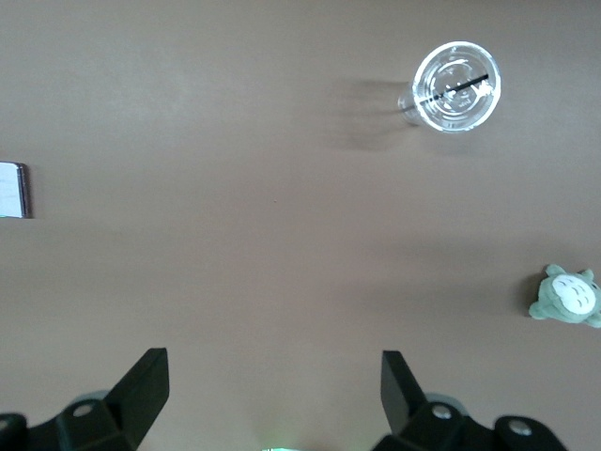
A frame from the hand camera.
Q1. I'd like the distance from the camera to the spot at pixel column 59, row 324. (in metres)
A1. It's about 0.622 m away.

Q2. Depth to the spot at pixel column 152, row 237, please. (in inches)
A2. Looks like 23.2 in.

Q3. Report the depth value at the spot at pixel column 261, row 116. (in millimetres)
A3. Approximately 548 mm.

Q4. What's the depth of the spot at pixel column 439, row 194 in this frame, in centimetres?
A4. 57.2 cm or so.

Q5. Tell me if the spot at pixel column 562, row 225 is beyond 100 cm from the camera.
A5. no

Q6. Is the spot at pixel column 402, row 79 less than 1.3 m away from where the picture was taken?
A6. yes

